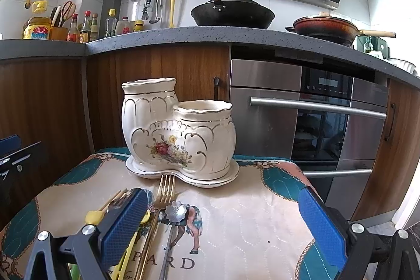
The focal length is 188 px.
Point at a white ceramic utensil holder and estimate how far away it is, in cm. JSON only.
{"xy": [178, 133], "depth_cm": 23.2}
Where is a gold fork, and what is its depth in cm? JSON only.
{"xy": [163, 188], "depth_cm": 25.4}
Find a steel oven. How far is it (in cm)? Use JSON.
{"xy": [320, 121], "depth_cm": 51.1}
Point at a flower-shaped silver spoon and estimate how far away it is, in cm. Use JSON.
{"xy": [174, 212], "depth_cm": 21.0}
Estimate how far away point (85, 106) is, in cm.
49.9
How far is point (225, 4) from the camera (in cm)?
54.0
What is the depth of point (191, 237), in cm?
17.6
